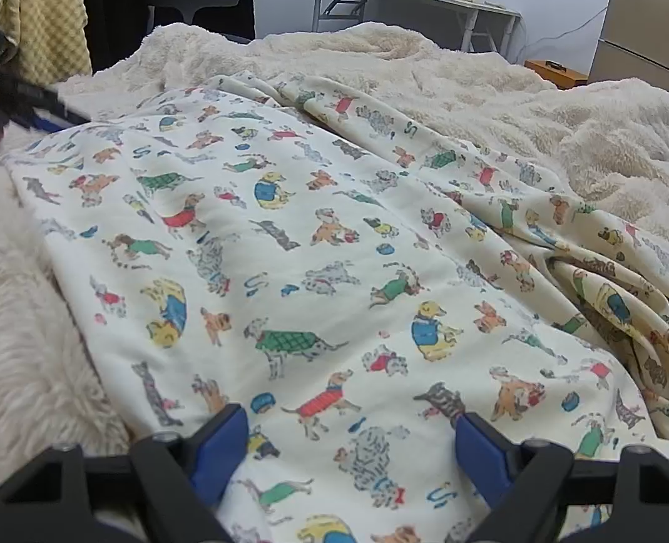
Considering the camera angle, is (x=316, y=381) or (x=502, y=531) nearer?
(x=502, y=531)

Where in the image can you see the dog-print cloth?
(310,253)

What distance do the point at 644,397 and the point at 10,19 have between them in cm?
165.0

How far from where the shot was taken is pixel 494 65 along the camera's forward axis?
1142 millimetres

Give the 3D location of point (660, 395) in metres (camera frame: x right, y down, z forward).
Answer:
(0.176, 0.064, 0.200)

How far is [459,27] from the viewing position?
6.127 feet

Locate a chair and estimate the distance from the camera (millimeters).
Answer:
[185,3], 1467 millimeters

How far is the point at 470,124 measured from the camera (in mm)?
508

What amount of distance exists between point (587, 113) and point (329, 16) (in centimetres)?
217.6

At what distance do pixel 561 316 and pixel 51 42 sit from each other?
1.60 metres

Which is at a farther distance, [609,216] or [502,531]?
[609,216]

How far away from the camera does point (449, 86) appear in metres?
0.99

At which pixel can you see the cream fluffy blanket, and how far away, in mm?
(617, 116), 496 mm

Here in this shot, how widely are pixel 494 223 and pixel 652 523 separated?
0.23 meters

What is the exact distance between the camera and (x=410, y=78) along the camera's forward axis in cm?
102.8

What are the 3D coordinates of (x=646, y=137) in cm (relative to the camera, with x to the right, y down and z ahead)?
(38.8, -17.7, 47.2)

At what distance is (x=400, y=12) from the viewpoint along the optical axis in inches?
87.85

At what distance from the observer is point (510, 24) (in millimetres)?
1877

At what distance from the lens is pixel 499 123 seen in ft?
1.73

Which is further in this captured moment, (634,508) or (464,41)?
(464,41)
